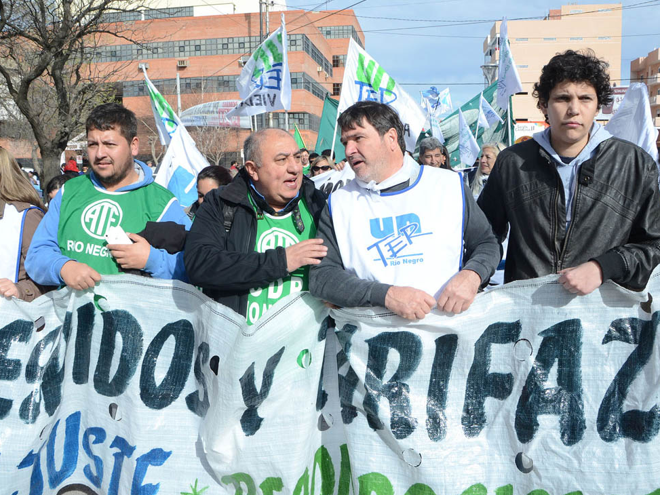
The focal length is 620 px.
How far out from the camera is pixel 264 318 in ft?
8.63

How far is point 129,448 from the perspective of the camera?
2.93m

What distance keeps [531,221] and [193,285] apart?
1647mm

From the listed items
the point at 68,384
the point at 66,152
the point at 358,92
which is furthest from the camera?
the point at 66,152

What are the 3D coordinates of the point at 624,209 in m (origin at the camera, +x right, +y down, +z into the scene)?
(1.26, -0.16, 2.63)

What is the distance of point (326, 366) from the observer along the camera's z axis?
2829mm

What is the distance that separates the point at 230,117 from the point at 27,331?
6290mm

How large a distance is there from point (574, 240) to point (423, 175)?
2.34 feet

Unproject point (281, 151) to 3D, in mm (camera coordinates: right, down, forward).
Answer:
(-229, -457, 2933)

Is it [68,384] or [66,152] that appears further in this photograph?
[66,152]

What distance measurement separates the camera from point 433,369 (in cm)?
266

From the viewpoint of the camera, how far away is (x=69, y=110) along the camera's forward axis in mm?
13036

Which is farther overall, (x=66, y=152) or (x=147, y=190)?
(x=66, y=152)

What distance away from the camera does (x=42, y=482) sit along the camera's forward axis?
306 cm

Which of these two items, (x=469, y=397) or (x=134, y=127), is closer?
(x=469, y=397)

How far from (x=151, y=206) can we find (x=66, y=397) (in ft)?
3.45

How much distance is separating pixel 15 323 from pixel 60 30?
32.8 ft

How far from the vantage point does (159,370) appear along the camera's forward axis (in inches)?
116

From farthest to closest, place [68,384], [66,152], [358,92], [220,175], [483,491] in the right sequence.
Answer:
[66,152], [358,92], [220,175], [68,384], [483,491]

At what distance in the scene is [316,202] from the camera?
3.09 m

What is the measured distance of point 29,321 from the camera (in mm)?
3080

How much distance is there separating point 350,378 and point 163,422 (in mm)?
913

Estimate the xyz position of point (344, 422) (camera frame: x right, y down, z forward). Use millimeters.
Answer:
(67, 783, 2746)
